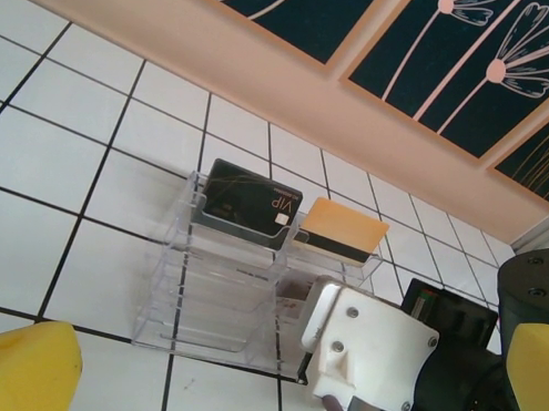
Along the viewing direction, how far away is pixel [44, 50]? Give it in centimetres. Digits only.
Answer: 49
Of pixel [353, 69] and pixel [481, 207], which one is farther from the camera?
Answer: pixel [481, 207]
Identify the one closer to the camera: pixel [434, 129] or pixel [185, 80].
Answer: pixel [185, 80]
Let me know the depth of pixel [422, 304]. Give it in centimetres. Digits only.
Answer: 27
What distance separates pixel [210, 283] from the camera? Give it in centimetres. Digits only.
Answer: 41
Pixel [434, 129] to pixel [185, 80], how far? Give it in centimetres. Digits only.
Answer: 42
